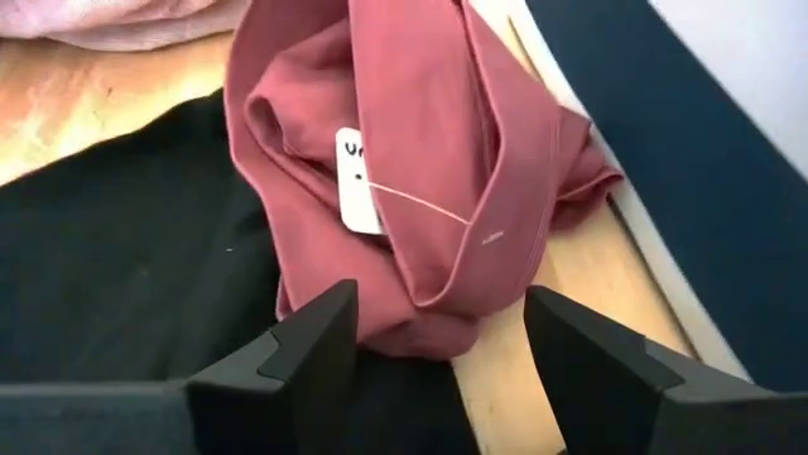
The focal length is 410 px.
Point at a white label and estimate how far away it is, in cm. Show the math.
Location: (357, 209)
Edge pixels: (339, 128), (364, 233)
Apparent span = sqrt((364 - 339)^2 + (233 - 128)^2) = 108 px
Real span: about 3.6 cm
Distance from the camera = focal length * real span / apparent span = 410 * 3.6 / 108 = 13.7 cm
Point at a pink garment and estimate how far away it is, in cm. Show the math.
Location: (405, 73)
Edge pixels: (241, 25), (514, 301)
Apparent span = sqrt((514 - 241)^2 + (301 - 25)^2) = 388 px
Real span: about 13.9 cm
Distance from the camera = focal length * real span / apparent span = 410 * 13.9 / 388 = 14.7 cm
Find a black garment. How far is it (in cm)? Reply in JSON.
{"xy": [142, 273], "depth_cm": 14.8}
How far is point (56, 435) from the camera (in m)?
0.036
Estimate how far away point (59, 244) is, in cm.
15.1
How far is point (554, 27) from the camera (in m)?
0.249
